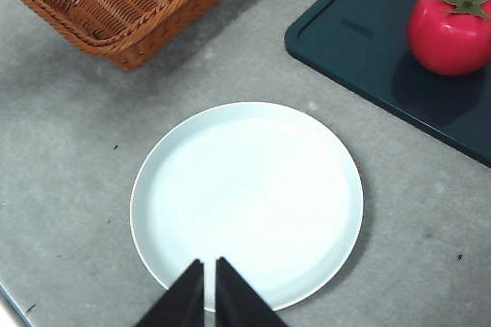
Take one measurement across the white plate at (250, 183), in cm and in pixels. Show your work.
True size: about 18.5 cm
Opposite edges: (130, 207), (362, 204)
Apparent size = sqrt((362 - 130)^2 + (207 - 204)^2) = 232 px
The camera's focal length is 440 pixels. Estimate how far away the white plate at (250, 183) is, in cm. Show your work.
Depth = focal length * true size / apparent size = 440 * 18.5 / 232 = 35.1 cm
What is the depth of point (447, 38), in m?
0.341
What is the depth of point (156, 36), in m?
0.446
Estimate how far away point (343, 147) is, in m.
0.354
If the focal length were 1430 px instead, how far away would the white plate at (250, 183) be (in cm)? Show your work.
Depth = focal length * true size / apparent size = 1430 * 18.5 / 232 = 114.0 cm
